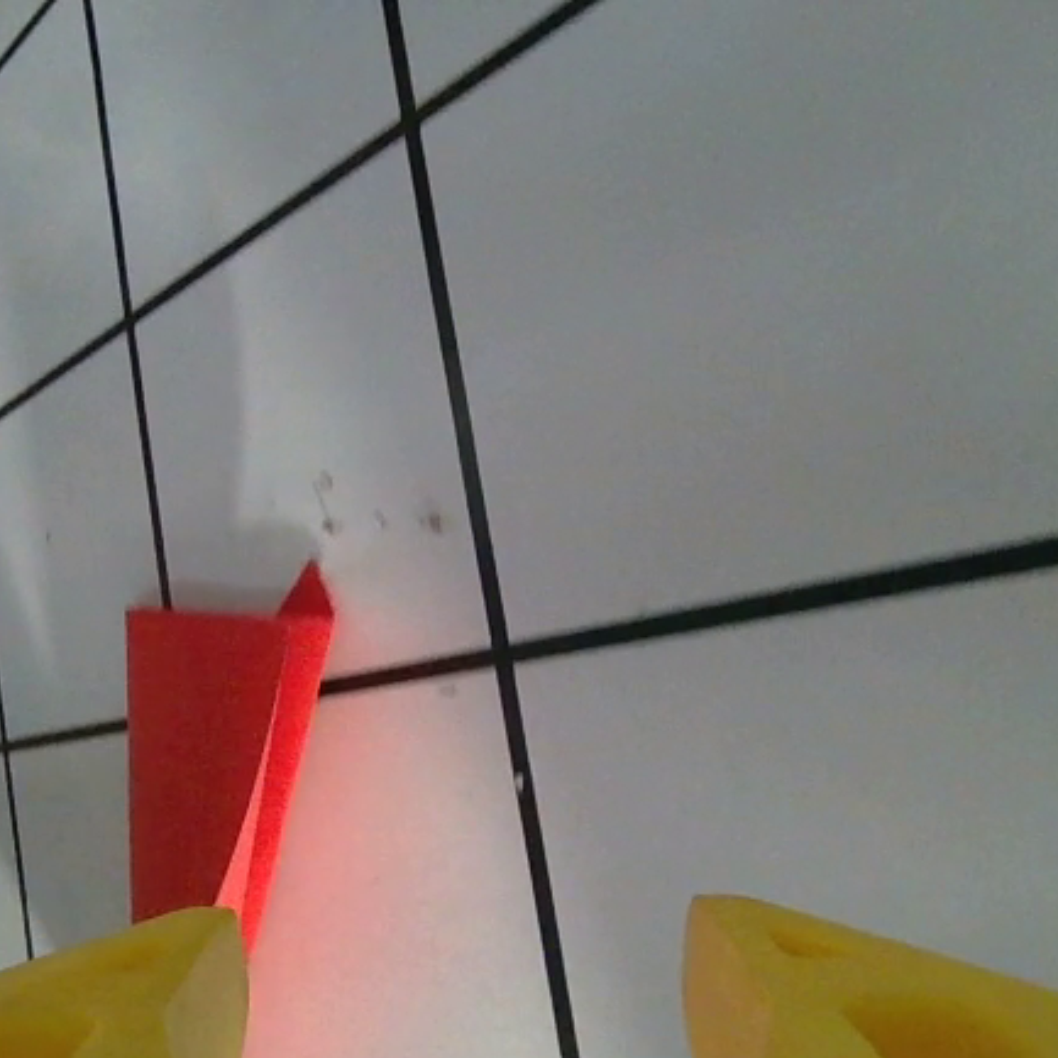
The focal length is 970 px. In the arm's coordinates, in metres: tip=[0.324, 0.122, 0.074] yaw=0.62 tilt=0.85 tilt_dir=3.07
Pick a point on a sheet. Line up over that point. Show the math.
Sheet: pixel (206, 758)
Going straight down, the gripper lands at: (746, 838)
Gap right in the image ≈ -0.123 m
Gap up in the image ≈ 0.004 m
Image right, in the arm's axes = (cos(yaw), sin(yaw)) = (cos(0.62), sin(0.62)) = (0.814, 0.581)
Image up, in the arm's axes = (-sin(yaw), cos(yaw)) = (-0.581, 0.814)
Move = gap right × image right + gap up × image up = -0.123 × (0.814, 0.581) + 0.004 × (-0.581, 0.814) = (-0.102, -0.068) m
Target = tip + move = (0.324, 0.122) + (-0.102, -0.068) = (0.222, 0.054) m
Distance to move = √((-0.102)² + (-0.068)²) = 0.123 m
Already lined up (within 0.02 m)? 0.123 ≥ 0.02, so no
